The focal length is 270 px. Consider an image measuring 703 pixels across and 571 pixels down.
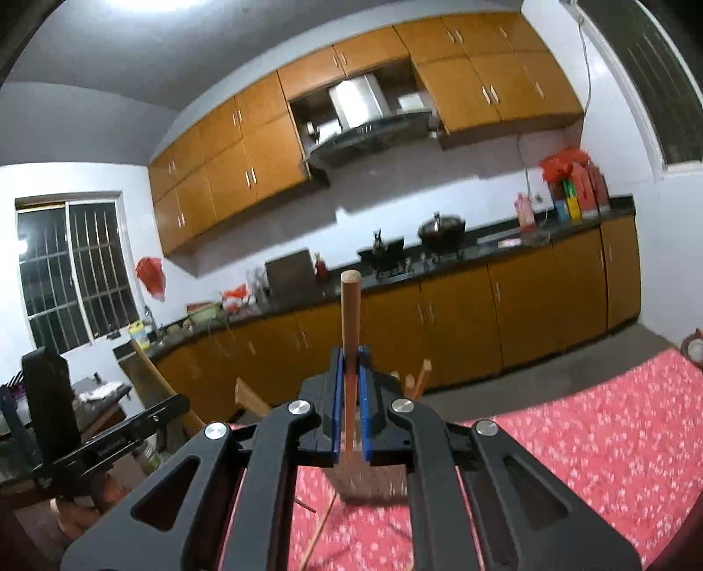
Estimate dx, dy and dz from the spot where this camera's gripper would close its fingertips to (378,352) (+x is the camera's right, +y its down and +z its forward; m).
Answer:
(0.156, 0.355, 1.414)

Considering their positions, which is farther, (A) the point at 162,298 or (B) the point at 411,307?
(A) the point at 162,298

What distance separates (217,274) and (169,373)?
124.3 cm

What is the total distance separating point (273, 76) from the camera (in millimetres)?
1525

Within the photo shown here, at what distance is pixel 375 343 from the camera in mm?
1534

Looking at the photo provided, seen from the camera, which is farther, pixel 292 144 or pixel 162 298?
pixel 162 298

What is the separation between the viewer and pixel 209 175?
5.997ft

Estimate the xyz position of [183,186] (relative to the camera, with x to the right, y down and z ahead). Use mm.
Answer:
(-1457, -855, 1920)

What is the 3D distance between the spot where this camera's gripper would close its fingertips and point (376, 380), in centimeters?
3.4

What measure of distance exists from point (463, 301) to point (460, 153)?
1.116m

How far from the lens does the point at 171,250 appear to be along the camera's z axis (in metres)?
2.087

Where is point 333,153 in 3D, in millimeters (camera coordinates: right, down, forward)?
(-116, -857, 1617)

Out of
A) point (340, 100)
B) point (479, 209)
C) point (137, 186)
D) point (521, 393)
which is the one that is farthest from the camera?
point (137, 186)

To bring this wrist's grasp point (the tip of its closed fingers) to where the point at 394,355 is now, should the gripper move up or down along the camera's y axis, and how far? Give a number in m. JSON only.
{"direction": "down", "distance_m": 0.370}

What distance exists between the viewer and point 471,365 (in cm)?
142.5

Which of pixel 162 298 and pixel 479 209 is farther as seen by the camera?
pixel 162 298

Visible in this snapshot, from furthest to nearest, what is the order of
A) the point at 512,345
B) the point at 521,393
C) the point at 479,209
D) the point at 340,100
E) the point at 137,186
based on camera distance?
the point at 137,186 > the point at 479,209 > the point at 340,100 > the point at 512,345 > the point at 521,393

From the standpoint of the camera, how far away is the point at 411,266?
1.528 meters

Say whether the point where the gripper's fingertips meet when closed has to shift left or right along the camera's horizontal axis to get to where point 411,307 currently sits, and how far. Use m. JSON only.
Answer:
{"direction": "right", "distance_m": 0.325}

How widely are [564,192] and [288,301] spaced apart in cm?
215.5

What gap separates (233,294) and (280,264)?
0.553 meters

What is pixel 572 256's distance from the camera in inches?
44.83

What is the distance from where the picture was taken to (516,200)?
1.596 m

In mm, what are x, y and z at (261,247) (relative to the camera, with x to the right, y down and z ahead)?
(-779, -331, 2251)

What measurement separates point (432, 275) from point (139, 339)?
2.176 m

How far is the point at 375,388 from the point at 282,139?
1907mm

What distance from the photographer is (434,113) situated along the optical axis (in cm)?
142.0
